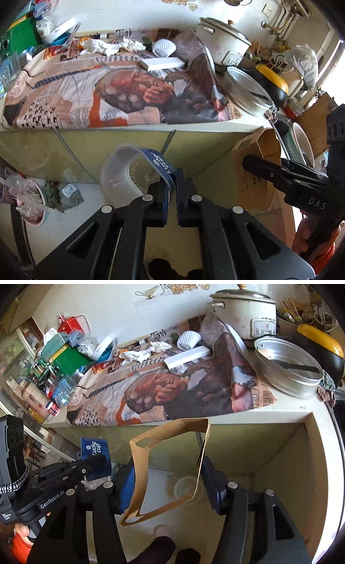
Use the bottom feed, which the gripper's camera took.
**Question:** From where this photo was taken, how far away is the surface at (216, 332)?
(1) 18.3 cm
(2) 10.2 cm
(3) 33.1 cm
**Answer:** 3

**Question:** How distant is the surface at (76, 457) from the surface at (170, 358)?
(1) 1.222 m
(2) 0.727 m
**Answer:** 1

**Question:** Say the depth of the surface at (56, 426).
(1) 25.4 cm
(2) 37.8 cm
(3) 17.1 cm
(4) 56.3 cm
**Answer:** 4

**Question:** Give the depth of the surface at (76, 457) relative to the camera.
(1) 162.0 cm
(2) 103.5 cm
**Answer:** 2

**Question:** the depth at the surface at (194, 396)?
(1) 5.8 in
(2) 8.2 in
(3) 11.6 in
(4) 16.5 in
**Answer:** 3

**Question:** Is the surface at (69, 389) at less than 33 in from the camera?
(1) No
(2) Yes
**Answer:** 2

